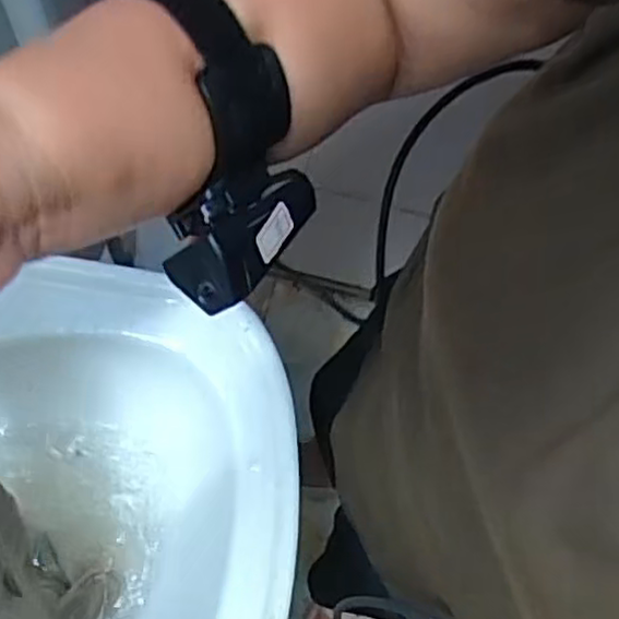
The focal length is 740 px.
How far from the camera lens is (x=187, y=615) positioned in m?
0.485

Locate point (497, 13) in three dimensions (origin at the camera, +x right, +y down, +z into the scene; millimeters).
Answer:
(62, -100, 301)

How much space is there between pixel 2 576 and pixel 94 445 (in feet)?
0.616

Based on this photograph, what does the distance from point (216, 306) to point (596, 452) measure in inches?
5.78

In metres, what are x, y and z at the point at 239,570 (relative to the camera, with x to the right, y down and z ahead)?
(-0.047, 0.178, 0.480)

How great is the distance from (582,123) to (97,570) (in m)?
0.444

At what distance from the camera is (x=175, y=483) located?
21.01 inches

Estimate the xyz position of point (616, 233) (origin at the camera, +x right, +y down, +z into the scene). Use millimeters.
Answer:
(78, -17, 217)

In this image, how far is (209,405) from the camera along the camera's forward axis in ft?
1.719

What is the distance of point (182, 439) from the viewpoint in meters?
0.535

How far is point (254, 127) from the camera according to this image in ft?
0.942

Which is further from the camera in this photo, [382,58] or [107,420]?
[107,420]

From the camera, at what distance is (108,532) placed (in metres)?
0.527

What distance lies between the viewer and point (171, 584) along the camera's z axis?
0.505 m

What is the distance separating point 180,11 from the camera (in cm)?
26.8

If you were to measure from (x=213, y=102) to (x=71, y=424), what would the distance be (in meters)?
0.346

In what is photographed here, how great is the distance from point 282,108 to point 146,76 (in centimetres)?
5.9

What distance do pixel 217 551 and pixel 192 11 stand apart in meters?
0.352

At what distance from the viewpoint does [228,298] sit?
0.963 feet
